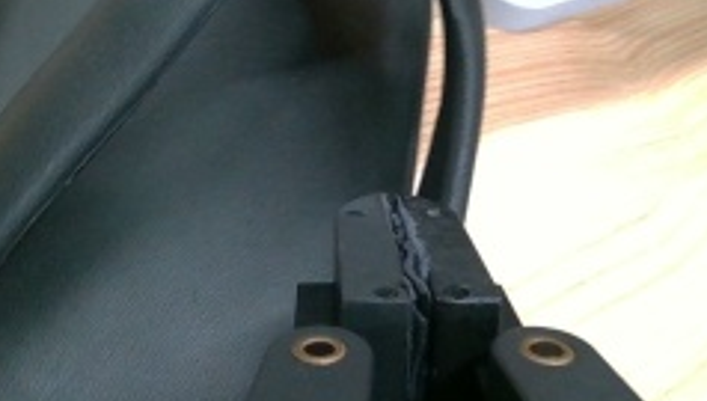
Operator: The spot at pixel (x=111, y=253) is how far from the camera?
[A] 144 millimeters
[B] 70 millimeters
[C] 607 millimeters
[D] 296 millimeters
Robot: A
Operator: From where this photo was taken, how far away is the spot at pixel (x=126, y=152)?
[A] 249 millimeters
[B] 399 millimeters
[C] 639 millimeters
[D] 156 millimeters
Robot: D
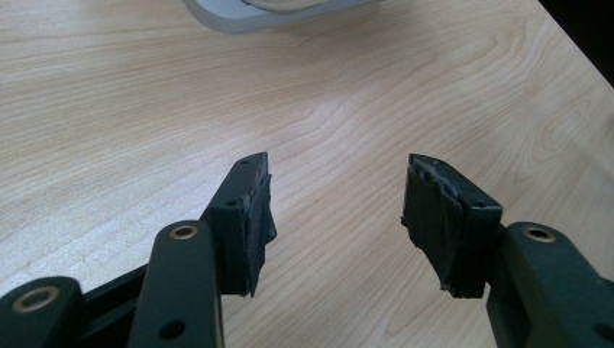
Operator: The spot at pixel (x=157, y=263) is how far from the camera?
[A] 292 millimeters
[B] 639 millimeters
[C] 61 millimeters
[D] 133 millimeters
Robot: C
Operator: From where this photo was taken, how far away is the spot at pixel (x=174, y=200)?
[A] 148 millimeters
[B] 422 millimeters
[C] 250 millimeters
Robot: A
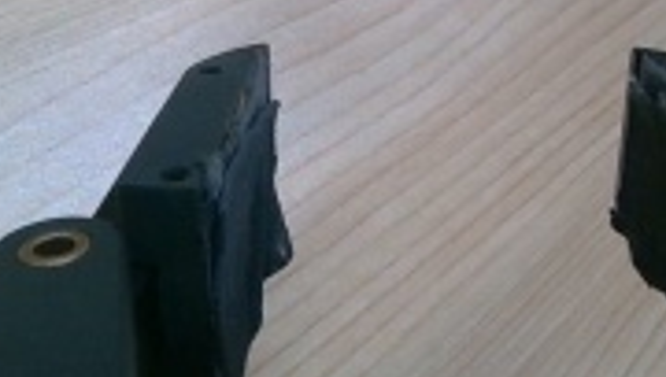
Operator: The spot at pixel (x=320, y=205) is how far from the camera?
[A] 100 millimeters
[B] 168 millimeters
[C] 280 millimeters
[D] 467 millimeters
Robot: B
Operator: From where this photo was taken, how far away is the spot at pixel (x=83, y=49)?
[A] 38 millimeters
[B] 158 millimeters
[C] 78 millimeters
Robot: B
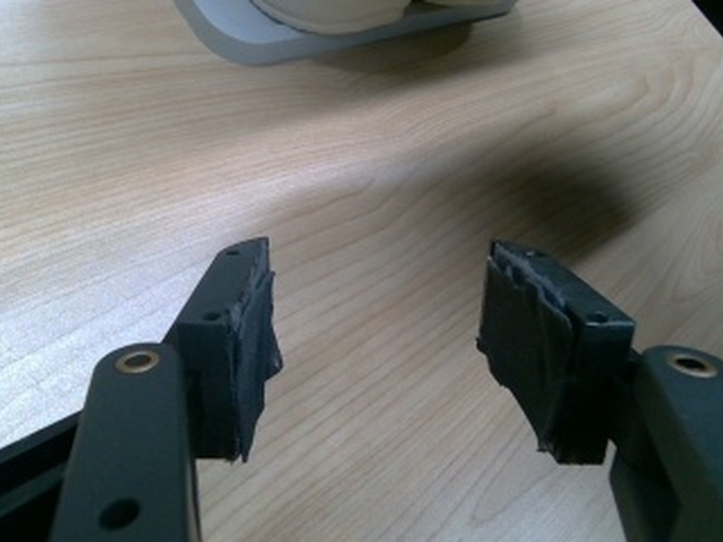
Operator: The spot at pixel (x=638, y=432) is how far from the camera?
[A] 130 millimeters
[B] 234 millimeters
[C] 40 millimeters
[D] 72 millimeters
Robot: D
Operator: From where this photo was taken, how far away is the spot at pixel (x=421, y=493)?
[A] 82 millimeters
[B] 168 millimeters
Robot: B
